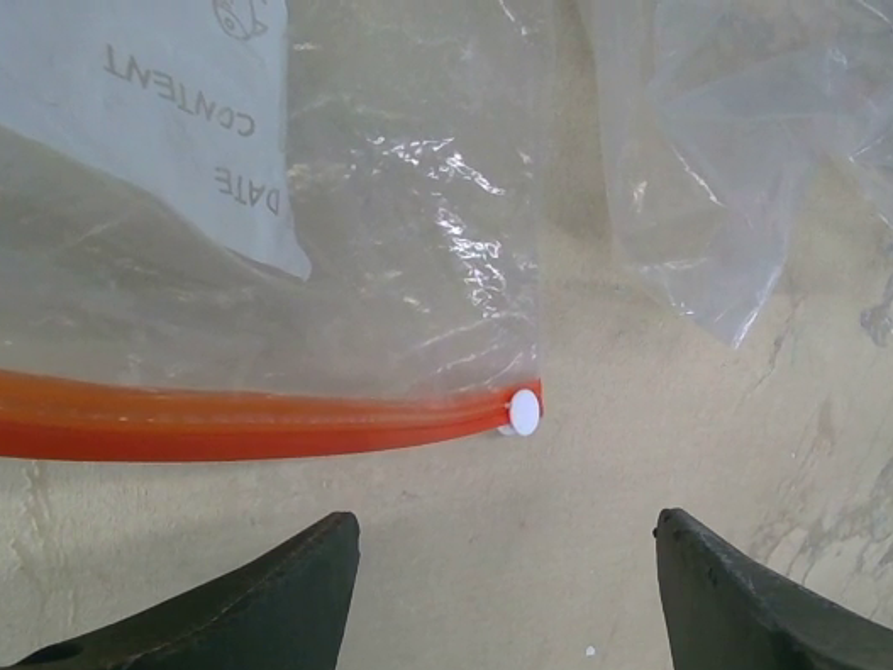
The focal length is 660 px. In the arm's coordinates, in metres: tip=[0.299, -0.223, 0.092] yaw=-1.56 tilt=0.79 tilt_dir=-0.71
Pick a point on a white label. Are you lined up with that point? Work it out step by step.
White label: at (163, 94)
Going straight down, the gripper lands at: (405, 453)
Error right in the picture ≈ -0.059 m
Error up in the picture ≈ 0.082 m
Picture right, in the arm's axes = (cos(yaw), sin(yaw)) = (cos(-1.56), sin(-1.56)) = (0.011, -1.000)
Picture up, in the arm's axes = (-sin(yaw), cos(yaw)) = (1.000, 0.011)
Move = error right * picture right + error up * picture up = -0.059 * (0.011, -1.000) + 0.082 * (1.000, 0.011) = (0.081, 0.060) m
New position = tip + move = (0.299, -0.223) + (0.081, 0.060) = (0.380, -0.163) m
Distance to move = sqrt(0.081^2 + 0.060^2) = 0.101 m
Lined up (within 0.02 m)? 0.101 >= 0.02, so no
